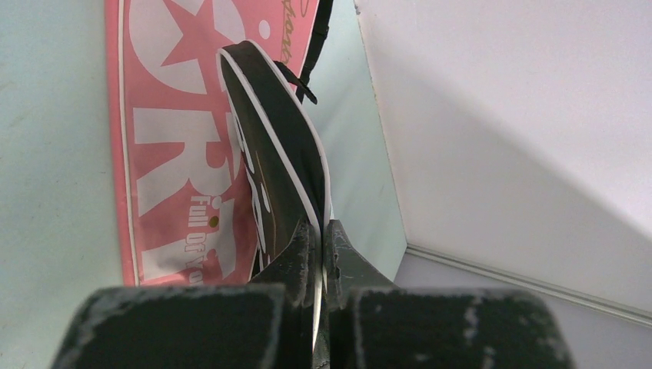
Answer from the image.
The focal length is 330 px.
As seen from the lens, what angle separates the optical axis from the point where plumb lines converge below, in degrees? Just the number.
60

